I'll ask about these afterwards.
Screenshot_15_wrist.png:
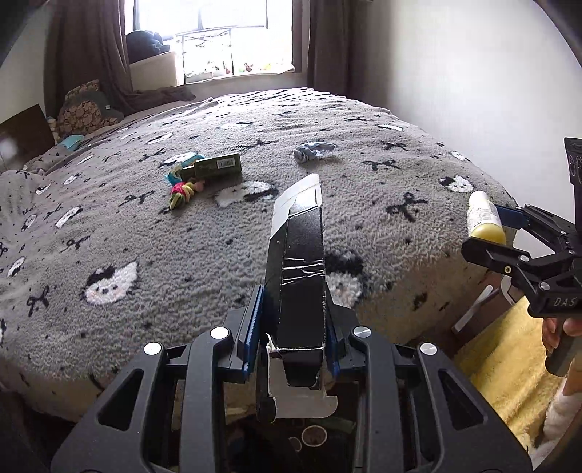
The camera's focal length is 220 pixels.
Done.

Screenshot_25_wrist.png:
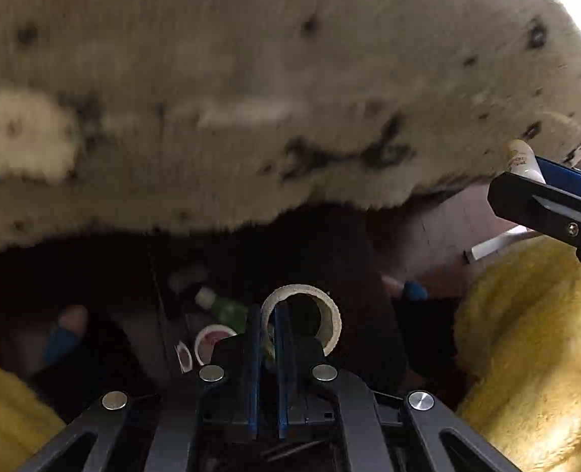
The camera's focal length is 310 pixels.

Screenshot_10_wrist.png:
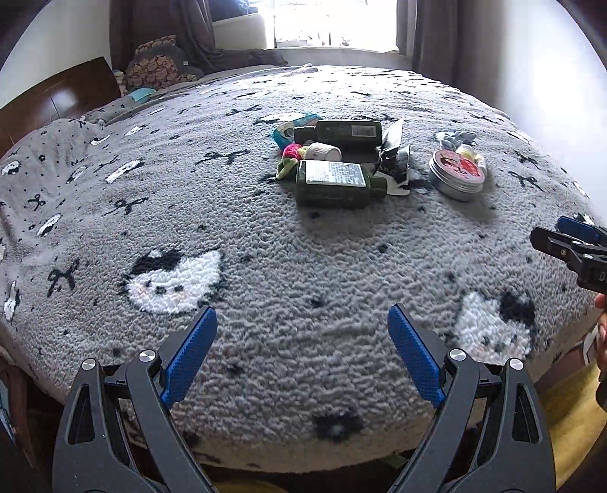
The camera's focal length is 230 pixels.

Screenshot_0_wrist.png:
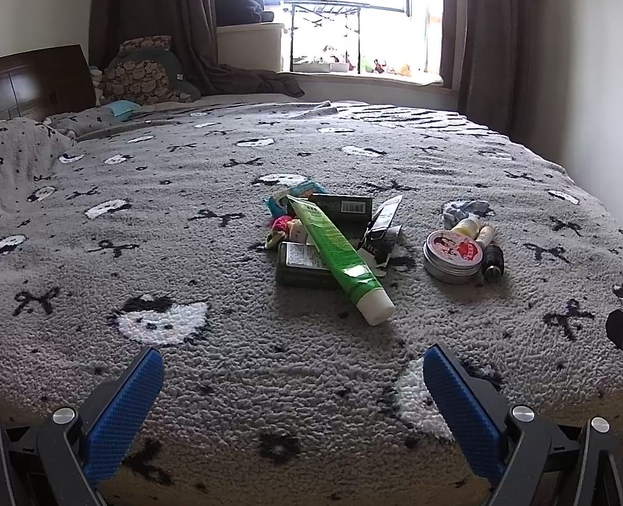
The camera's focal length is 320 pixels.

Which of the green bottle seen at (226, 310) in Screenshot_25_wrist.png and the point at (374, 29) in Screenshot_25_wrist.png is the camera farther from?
The green bottle seen at (226, 310) in Screenshot_25_wrist.png.

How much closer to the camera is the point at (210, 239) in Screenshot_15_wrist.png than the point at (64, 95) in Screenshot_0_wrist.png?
0.818 meters.

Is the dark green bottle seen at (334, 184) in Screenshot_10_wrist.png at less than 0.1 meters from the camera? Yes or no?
No.

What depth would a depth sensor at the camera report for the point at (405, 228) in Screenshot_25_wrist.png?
Approximately 0.632 meters.

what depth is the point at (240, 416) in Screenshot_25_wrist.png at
Approximately 0.066 meters.

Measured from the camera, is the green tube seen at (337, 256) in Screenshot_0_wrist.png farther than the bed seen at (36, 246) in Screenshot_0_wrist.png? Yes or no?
No.

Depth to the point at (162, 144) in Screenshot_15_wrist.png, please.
Approximately 0.537 meters.

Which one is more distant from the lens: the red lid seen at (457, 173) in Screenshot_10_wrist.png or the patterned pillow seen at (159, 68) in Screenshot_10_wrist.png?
The patterned pillow.

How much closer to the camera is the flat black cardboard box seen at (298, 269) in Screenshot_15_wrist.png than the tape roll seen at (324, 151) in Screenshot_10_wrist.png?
0.118 meters.

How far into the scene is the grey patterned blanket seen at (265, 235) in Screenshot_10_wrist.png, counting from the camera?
Approximately 0.185 meters.

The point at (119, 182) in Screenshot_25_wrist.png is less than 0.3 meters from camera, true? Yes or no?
Yes.

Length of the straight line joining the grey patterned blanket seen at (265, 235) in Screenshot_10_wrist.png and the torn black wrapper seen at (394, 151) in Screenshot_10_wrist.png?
Approximately 0.151 meters.

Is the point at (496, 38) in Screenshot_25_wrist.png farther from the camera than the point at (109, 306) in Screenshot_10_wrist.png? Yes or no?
No.

